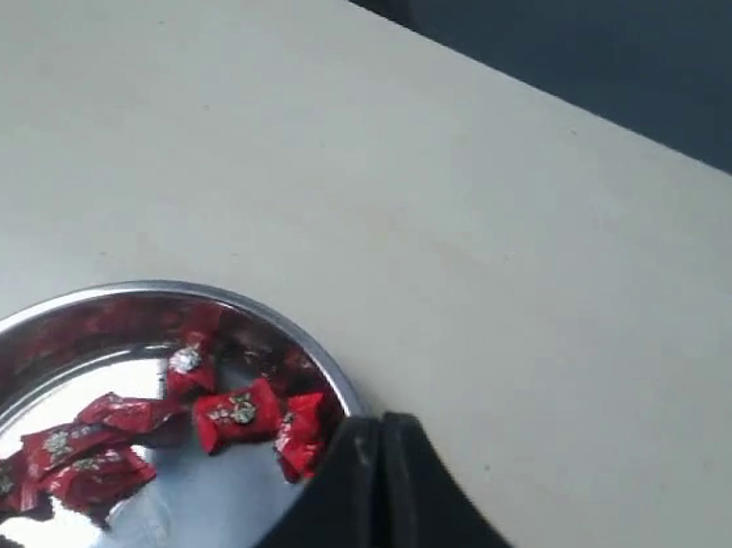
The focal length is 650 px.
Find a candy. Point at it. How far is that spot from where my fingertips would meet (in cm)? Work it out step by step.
Where the fingertips would meet: at (382, 459), depth ≈ 12.0 cm
Candy: at (246, 414), depth ≈ 31.1 cm
Ahead = object depth - fingertip depth = 31.1 - 12.0 = 19.1 cm
Right of the fingertips ≈ -6.6 cm
Down from the fingertips ≈ 2.9 cm
Distance = √(ahead² + right² + down²) = √(19.1² + (-6.6)² + 2.9²) = 20.4 cm
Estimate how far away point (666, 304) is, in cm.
37.4
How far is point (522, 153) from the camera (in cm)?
43.3
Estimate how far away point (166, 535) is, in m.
0.299
